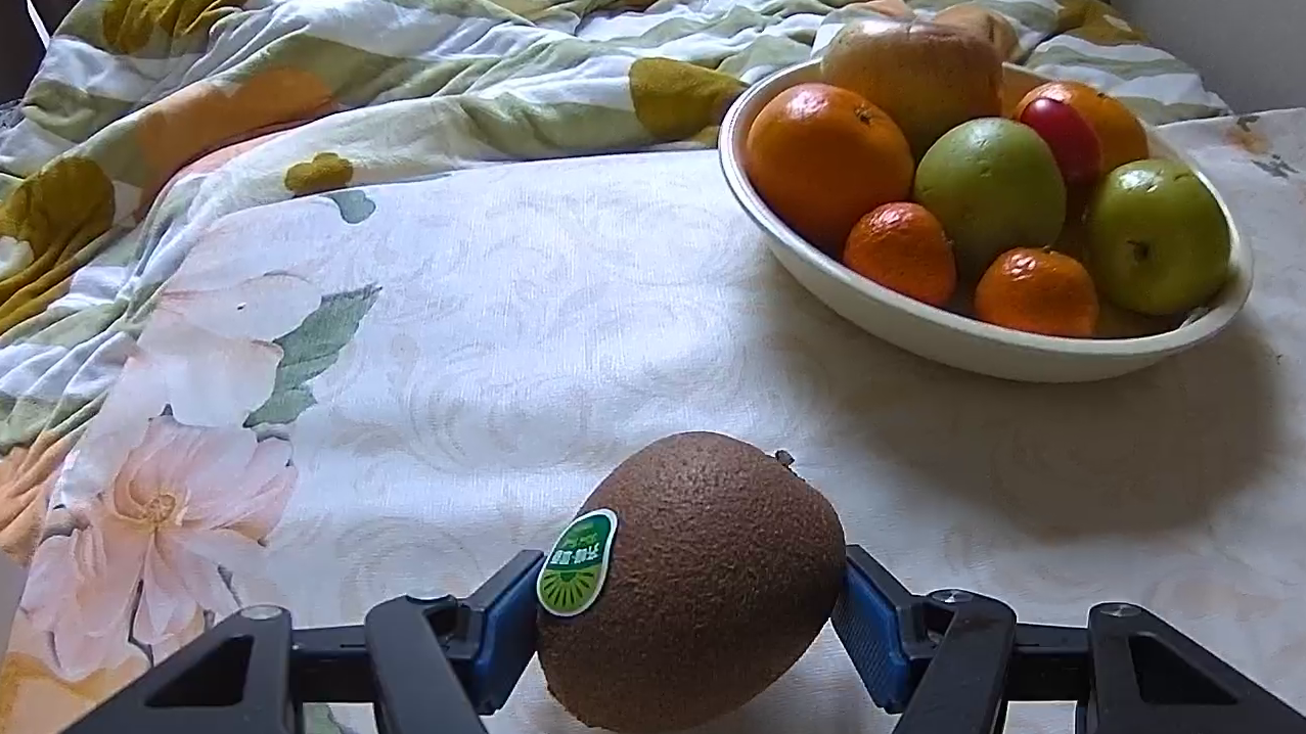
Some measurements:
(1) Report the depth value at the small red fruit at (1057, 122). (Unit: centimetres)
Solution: 22.0 centimetres
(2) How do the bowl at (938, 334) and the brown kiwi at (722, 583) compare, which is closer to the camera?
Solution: the brown kiwi
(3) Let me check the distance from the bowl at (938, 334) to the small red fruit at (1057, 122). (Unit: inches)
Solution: 3.9 inches
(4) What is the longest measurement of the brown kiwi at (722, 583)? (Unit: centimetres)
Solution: 5.2 centimetres
